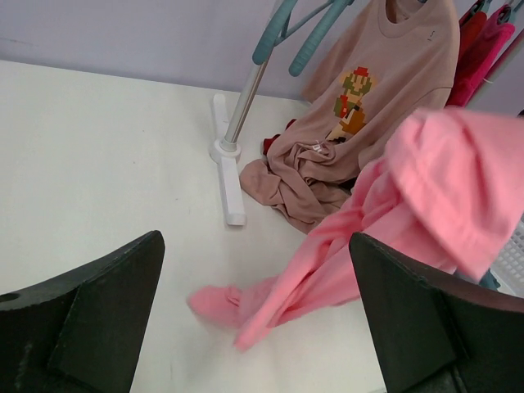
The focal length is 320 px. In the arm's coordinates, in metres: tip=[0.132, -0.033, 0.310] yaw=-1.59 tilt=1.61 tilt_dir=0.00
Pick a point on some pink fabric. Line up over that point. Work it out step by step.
Pink fabric: pixel (440, 198)
Where the gripper would land: (182, 388)
Offset right in the image ≈ 0.135 m
Offset up in the image ≈ 0.068 m
Image right, in the arm's axes = (cos(yaw), sin(yaw)) = (cos(-1.59), sin(-1.59)) = (-0.019, -1.000)
Image up, in the arm's axes = (-sin(yaw), cos(yaw)) = (1.000, -0.019)
Move = offset right * image right + offset up * image up = 0.135 * (-0.019, -1.000) + 0.068 * (1.000, -0.019) = (0.065, -0.136) m
Goal = tip + move = (0.132, -0.033) + (0.065, -0.136) = (0.197, -0.169) m
Length of the move = sqrt(0.065^2 + (-0.136)^2) = 0.151 m
Already lined up (within 0.02 m)? 0.151 >= 0.02, so no
